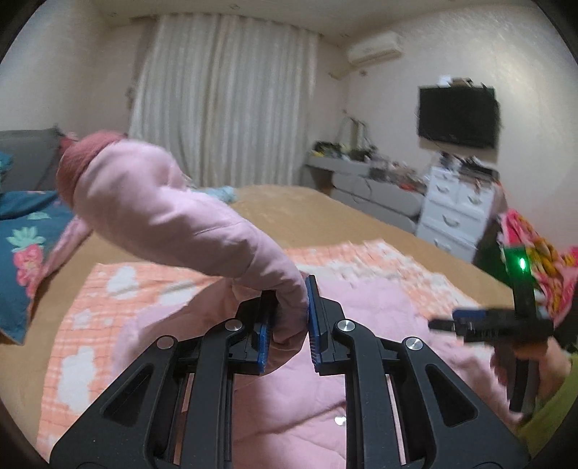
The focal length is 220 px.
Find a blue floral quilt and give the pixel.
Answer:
(22, 245)

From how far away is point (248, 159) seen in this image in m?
2.64

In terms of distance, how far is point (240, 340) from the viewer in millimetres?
77

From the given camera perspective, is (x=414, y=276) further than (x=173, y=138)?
No

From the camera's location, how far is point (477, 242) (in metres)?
1.04

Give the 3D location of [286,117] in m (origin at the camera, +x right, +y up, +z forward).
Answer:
(-0.029, 1.456, 2.610)

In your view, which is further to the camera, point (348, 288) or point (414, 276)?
point (414, 276)

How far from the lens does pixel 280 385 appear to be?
22.6cm

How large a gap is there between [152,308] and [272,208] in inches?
33.50

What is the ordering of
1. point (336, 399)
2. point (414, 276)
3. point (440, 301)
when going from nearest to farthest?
point (336, 399)
point (440, 301)
point (414, 276)

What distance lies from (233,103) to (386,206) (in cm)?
205.2

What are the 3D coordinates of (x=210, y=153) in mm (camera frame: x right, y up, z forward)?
(-922, 913, 2420)

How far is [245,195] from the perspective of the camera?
53.77 inches

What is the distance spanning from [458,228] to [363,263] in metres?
1.12

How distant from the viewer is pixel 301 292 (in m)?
0.10

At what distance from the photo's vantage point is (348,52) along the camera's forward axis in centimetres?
220.2

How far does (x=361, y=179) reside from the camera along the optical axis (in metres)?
2.04

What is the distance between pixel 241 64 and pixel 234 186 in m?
1.60
